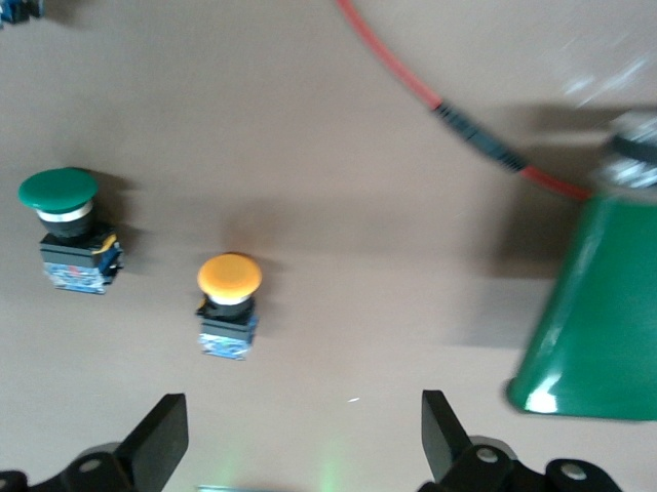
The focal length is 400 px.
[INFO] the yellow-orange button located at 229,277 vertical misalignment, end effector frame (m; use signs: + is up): +0.037
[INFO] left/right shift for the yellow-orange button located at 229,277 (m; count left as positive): +0.056
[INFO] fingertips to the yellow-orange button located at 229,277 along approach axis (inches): 3.8
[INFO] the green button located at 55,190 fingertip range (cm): 18.8
